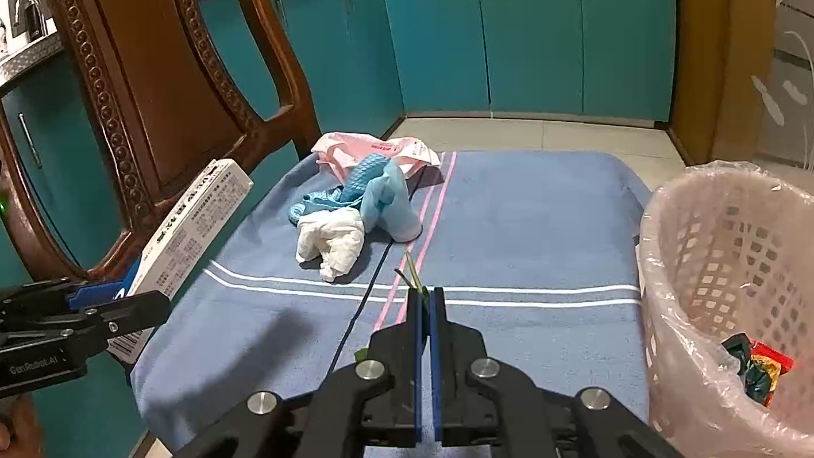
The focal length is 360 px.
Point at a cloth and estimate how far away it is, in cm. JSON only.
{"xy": [334, 234], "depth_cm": 28.6}
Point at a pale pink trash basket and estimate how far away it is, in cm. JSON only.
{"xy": [720, 224], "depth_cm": 26.5}
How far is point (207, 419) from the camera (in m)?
0.19
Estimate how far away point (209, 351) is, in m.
0.24
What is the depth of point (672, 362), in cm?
14.7
